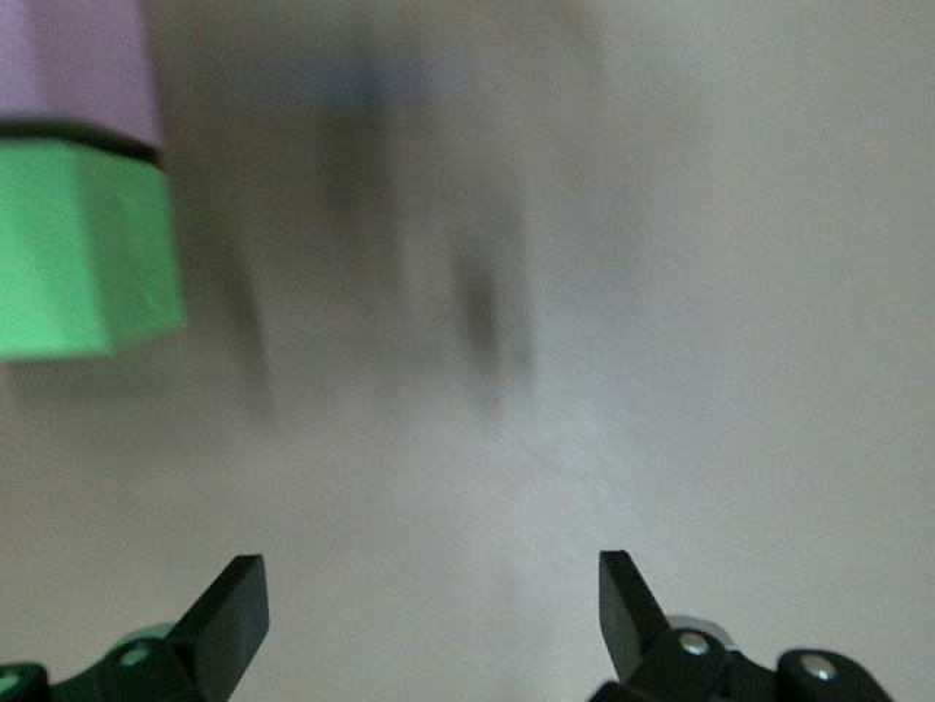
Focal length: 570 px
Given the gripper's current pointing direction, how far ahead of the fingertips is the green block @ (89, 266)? 0.2 inches.
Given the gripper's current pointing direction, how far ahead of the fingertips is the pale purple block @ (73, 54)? 1.2 inches.
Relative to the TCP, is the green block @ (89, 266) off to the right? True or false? False.
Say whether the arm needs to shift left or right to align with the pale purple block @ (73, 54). Left.
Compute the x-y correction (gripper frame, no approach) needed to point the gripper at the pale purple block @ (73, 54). 4.5 inches left / 5.9 inches up.
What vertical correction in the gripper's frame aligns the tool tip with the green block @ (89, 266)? 3.3 inches up.
